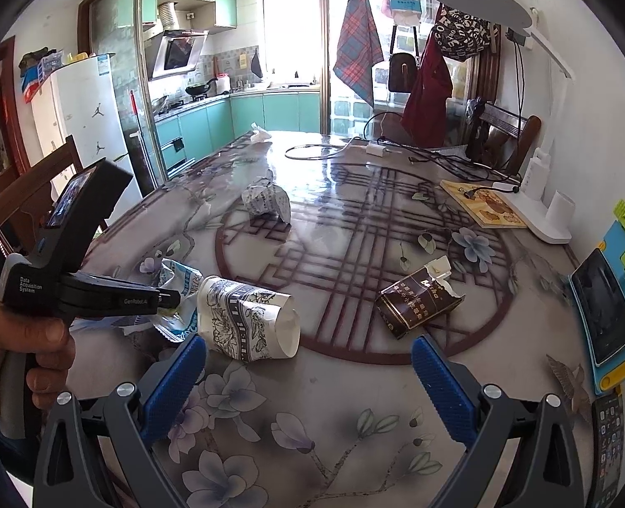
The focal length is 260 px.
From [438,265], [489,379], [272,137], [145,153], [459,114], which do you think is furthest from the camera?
[145,153]

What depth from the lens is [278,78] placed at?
261.1 cm

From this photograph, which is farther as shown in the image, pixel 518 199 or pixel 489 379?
pixel 518 199

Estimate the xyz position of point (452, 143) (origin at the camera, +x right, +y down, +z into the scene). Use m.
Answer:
(0.665, -0.533, 1.003)

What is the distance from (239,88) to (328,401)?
3452 millimetres

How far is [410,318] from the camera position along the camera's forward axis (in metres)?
0.198

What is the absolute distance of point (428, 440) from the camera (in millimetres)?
138

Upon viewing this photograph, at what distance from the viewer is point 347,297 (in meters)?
0.249

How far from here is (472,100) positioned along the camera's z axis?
2.544 ft

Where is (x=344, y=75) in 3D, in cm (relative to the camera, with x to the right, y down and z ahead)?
(14.3, -78.0, 90.6)

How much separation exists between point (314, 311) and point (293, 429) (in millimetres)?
112

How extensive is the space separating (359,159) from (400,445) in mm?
537

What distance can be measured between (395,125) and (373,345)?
1082 millimetres

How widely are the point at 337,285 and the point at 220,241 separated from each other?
0.166 meters

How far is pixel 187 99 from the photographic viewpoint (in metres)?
2.294

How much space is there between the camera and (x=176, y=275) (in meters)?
0.234

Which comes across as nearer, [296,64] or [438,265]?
[438,265]

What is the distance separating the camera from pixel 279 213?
0.343 m

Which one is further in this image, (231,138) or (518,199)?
(231,138)

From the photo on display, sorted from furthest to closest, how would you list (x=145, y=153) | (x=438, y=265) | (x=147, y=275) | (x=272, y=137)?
(x=145, y=153) > (x=272, y=137) > (x=147, y=275) > (x=438, y=265)

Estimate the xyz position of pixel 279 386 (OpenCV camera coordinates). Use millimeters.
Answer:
(-26, 104, 180)

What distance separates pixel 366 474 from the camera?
0.406ft

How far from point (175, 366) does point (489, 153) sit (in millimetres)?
1048
